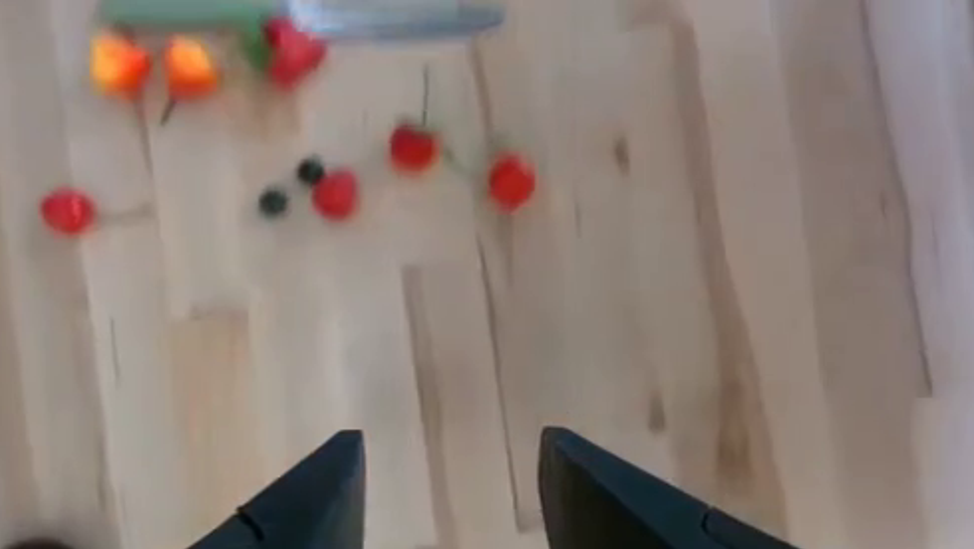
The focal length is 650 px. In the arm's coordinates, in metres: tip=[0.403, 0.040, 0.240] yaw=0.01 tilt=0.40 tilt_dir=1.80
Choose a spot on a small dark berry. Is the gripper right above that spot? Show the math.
Small dark berry: at (313, 170)
Going straight down, the gripper lands at: (464, 406)
Error right in the picture ≈ -0.082 m
Error up in the picture ≈ 0.127 m
Picture right, in the arm's axes = (cos(yaw), sin(yaw)) = (cos(0.01), sin(0.01)) = (1.000, 0.010)
Picture up, in the arm's axes = (-sin(yaw), cos(yaw)) = (-0.010, 1.000)
Move = error right * picture right + error up * picture up = -0.082 * (1.000, 0.010) + 0.127 * (-0.010, 1.000) = (-0.083, 0.126) m
New position = tip + move = (0.403, 0.040) + (-0.083, 0.126) = (0.320, 0.166) m
Distance to move = sqrt((-0.083)^2 + 0.126^2) = 0.151 m
Lined up (within 0.02 m)? 0.151 >= 0.02, so no
